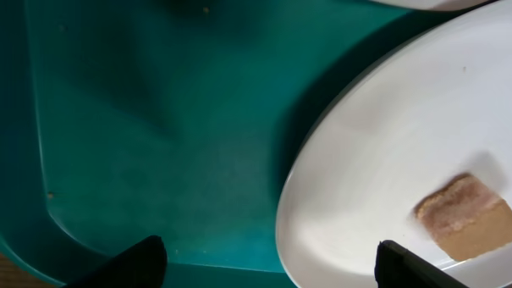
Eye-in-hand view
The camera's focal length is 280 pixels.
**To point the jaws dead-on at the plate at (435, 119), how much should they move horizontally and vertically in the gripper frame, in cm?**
Right 7.5cm and up 3.1cm

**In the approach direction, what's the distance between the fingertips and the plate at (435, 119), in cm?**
Around 4.7cm

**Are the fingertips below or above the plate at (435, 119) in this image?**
Below

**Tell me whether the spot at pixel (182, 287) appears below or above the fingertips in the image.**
Below

